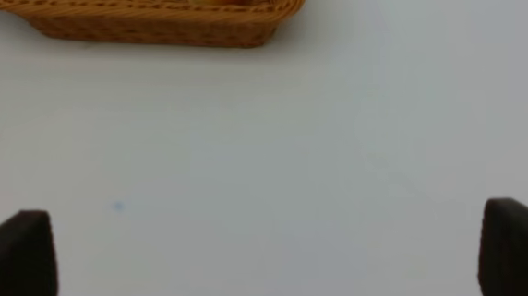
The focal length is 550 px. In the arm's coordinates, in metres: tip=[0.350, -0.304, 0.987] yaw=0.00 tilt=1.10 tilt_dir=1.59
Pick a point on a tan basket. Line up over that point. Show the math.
Tan basket: pixel (147, 25)
Going straight down, the gripper lands: below the picture
Gap right in the picture ≈ -0.104 m
Gap up in the picture ≈ 0.333 m
Picture right, in the arm's axes = (cos(yaw), sin(yaw)) = (cos(0.00), sin(0.00)) = (1.000, 0.000)
Picture up, in the arm's axes = (-sin(yaw), cos(yaw)) = (0.000, 1.000)
Move = gap right × picture right + gap up × picture up = -0.104 × (1.000, 0.000) + 0.333 × (0.000, 1.000) = (-0.104, 0.333) m
Target = tip + move = (0.350, -0.304) + (-0.104, 0.333) = (0.246, 0.029) m
Length of the move = √((-0.104)² + 0.333²) = 0.349 m
Lined up before the move (within 0.02 m)? 0.349 ≥ 0.02, so no
